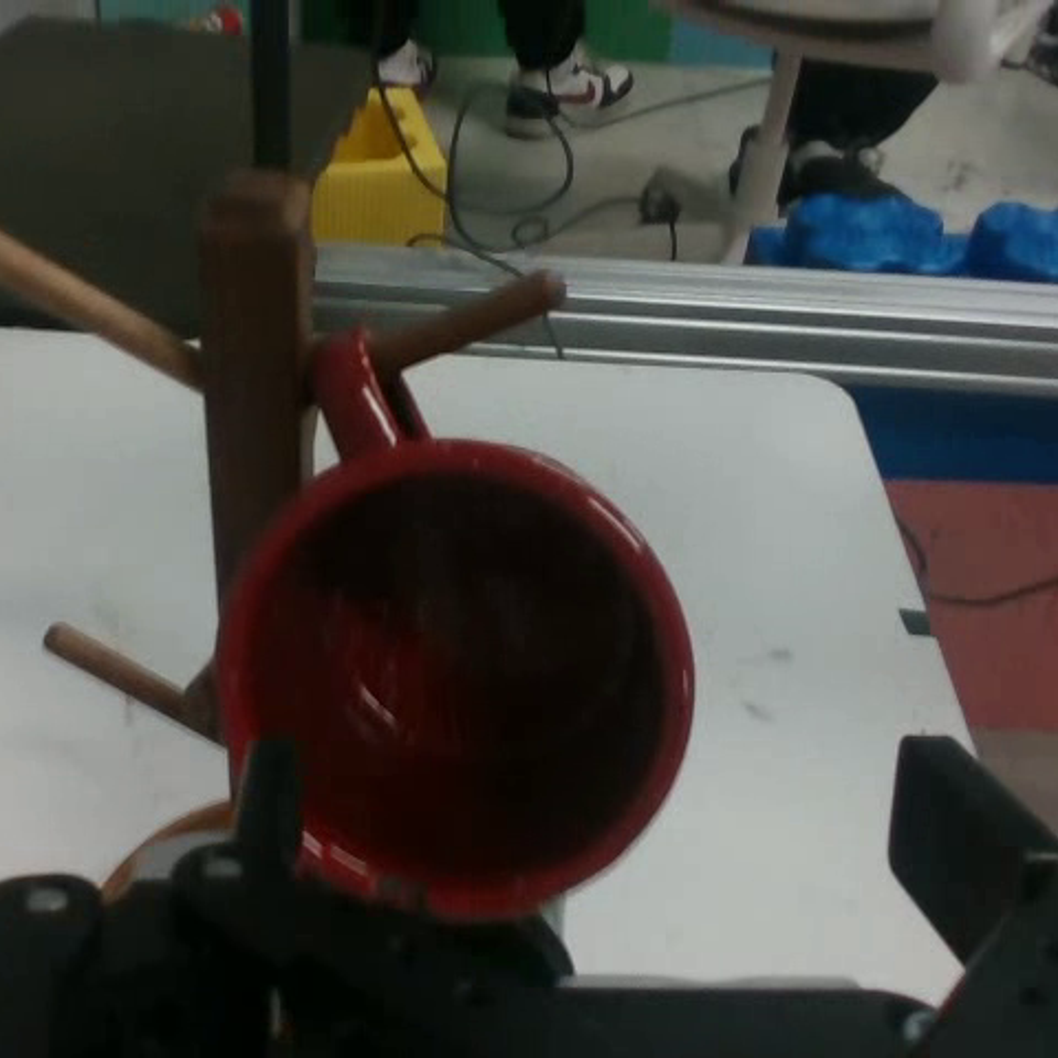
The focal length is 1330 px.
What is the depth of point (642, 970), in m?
0.499
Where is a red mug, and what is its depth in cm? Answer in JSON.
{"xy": [450, 622], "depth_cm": 33.8}
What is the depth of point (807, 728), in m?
0.590
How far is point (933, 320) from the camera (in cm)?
94.5
